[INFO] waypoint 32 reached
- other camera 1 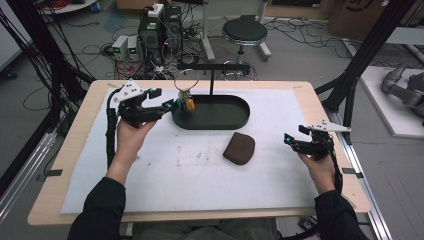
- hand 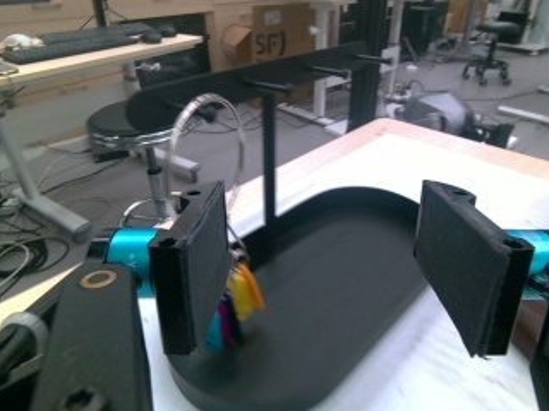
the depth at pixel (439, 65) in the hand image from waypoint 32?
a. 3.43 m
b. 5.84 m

a

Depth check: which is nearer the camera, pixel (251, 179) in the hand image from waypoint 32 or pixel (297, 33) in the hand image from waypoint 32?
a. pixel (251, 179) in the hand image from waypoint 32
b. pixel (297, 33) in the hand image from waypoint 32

a

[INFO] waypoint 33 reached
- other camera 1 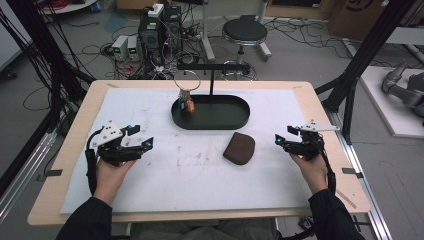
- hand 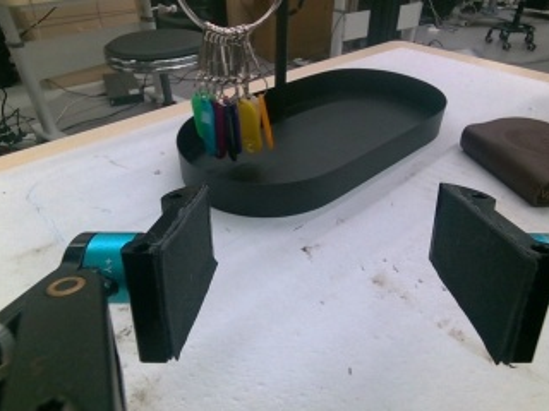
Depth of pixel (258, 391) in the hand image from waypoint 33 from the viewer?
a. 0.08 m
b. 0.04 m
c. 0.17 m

c

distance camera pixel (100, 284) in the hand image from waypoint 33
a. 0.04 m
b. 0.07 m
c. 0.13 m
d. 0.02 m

b

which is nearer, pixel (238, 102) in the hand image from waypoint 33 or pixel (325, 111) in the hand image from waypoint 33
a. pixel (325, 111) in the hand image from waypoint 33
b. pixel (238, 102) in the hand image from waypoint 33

b

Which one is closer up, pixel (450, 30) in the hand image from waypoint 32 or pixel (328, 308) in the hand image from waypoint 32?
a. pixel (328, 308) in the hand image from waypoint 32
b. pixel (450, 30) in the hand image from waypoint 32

a

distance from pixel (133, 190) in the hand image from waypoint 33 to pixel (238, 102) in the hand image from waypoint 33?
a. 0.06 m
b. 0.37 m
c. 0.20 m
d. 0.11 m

d

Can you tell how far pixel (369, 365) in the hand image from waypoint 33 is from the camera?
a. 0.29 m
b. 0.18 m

b

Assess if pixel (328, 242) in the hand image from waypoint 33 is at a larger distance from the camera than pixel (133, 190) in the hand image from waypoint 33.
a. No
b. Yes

a

